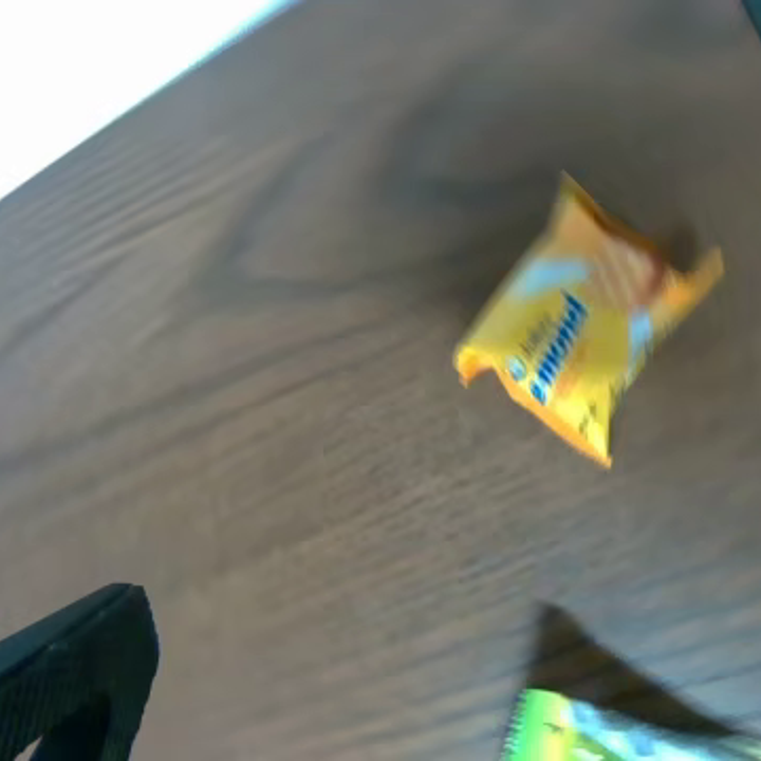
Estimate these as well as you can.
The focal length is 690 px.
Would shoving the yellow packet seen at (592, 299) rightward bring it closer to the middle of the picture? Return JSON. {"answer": "no"}
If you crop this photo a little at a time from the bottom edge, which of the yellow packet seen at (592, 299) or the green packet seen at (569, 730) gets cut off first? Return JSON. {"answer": "the green packet"}
